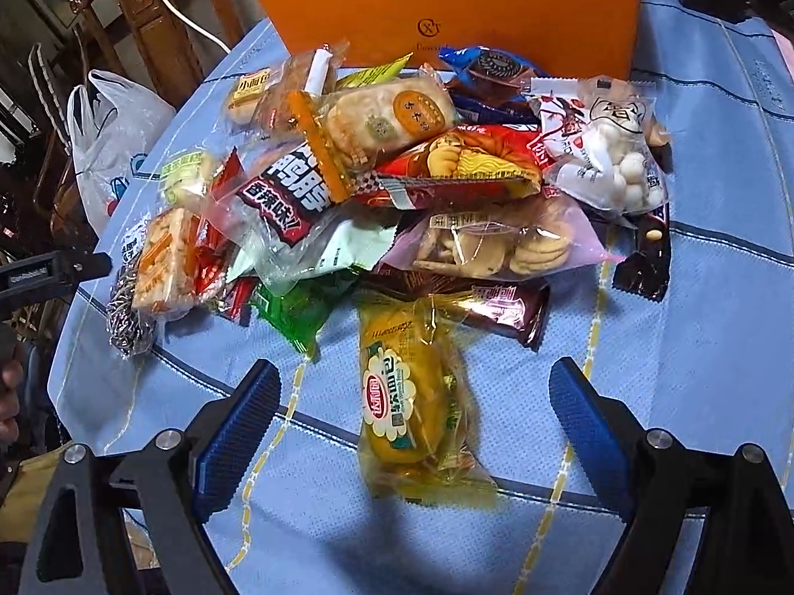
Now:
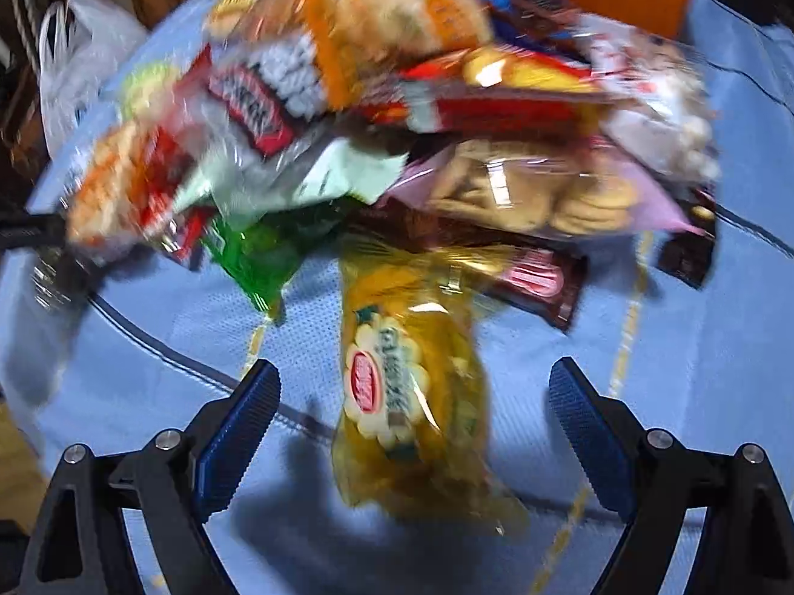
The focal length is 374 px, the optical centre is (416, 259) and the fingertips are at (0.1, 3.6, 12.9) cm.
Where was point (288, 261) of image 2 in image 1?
[319, 314]
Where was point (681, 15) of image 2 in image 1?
[635, 44]
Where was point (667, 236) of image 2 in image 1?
[618, 261]
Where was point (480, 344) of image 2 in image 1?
[468, 364]
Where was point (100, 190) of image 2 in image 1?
[158, 265]
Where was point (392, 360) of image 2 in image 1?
[392, 379]
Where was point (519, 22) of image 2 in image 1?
[482, 92]
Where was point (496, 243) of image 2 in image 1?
[470, 286]
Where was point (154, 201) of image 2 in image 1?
[205, 273]
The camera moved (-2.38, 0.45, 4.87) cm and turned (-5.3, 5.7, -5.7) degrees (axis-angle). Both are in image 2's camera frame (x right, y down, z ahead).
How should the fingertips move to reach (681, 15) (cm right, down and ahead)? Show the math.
In image 1: (635, 44)
Lens distortion: too large to triangulate
Estimated depth ≈ 15.9 cm
Right of the camera ≈ 17.6 cm
Down from the camera ≈ -16.2 cm
Offset = (right, down, depth) − fingertips = (17.6, -16.2, 15.9) − (0.1, 3.6, 12.9) = (17.5, -19.8, 3.0) cm
Between the fingers? no
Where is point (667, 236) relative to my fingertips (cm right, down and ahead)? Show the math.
In image 1: (618, 261)
Lens distortion: too large to triangulate
Estimated depth ≈ 16.1 cm
Right of the camera ≈ 13.0 cm
Down from the camera ≈ -1.2 cm
Offset = (right, down, depth) − fingertips = (13.0, -1.2, 16.1) − (0.1, 3.6, 12.9) = (12.9, -4.8, 3.2) cm
Between the fingers? no
